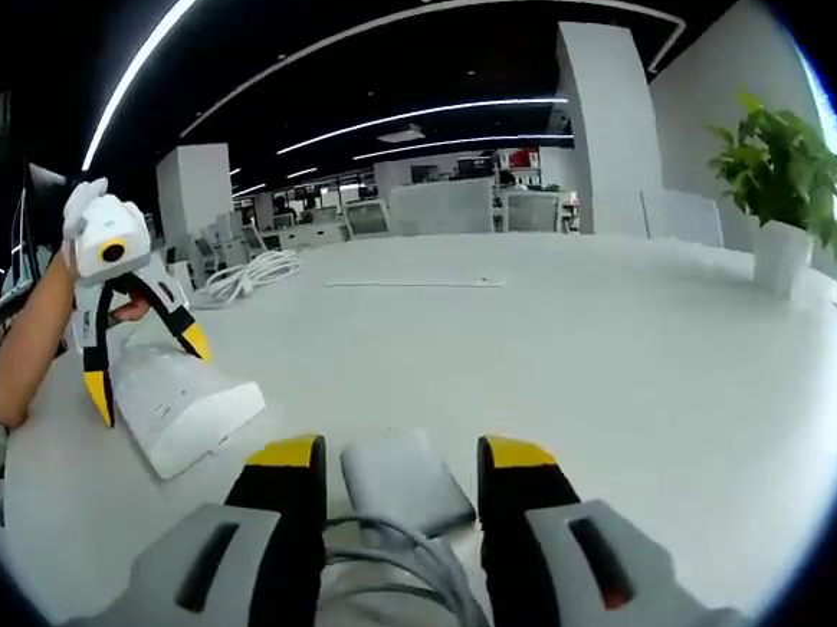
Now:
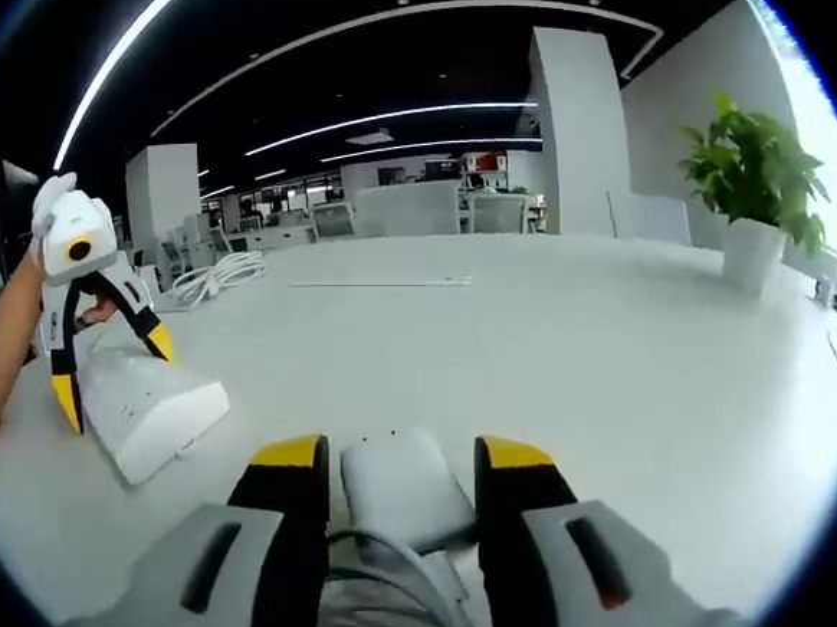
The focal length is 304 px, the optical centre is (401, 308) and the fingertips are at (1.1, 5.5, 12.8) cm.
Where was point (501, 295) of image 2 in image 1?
[532, 297]
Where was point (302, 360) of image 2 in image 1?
[336, 360]
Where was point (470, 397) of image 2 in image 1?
[491, 399]
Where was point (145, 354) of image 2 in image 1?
[180, 352]
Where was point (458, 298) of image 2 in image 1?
[485, 299]
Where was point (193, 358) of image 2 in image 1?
[227, 356]
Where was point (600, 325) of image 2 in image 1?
[628, 330]
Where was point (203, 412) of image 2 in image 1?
[238, 410]
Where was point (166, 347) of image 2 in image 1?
[200, 345]
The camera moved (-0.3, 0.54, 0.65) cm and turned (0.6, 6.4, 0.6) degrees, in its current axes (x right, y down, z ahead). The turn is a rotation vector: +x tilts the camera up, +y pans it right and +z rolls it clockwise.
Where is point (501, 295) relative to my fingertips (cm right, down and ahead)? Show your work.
Match in image 1: (532, 297)
Lens distortion: too large to triangulate
Estimated depth ≈ 34.7 cm
Right of the camera ≈ 11.8 cm
Down from the camera ≈ -1.5 cm
Offset = (right, down, depth) − fingertips = (11.8, -1.5, 34.7) − (1.1, 5.5, 12.8) = (10.7, -7.0, 21.9) cm
Is that point where the fingertips would close? no
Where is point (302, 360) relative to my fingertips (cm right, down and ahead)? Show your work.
Match in image 1: (336, 360)
Lens distortion: small
Without the rotation = (336, 360) rotated by (-0.6, -6.4, -0.6) degrees = (300, 366)
Shift in y = 366 − 360 = 6 px, too small to triangulate
Estimated depth ≈ 23.7 cm
Right of the camera ≈ -8.1 cm
Down from the camera ≈ 4.2 cm
Offset = (right, down, depth) − fingertips = (-8.1, 4.2, 23.7) − (1.1, 5.5, 12.8) = (-9.2, -1.3, 10.9) cm
Is that point where the fingertips would close? no
